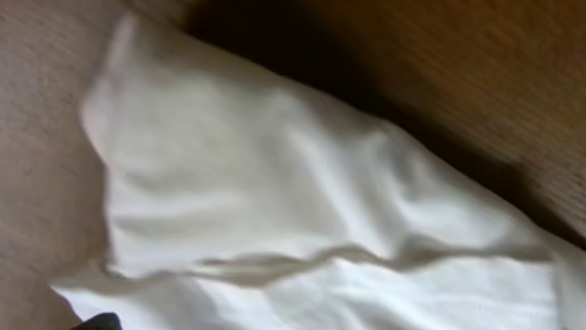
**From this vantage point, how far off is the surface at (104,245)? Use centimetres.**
Maybe 21.2 cm.

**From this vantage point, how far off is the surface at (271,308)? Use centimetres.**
Maybe 20.0 cm.

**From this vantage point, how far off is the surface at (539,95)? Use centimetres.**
Maybe 14.3 cm.

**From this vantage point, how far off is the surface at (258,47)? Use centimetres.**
Maybe 15.9 cm.

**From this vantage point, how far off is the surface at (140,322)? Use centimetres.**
Maybe 22.1 cm.

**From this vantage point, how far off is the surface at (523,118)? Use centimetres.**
Maybe 14.8 cm.

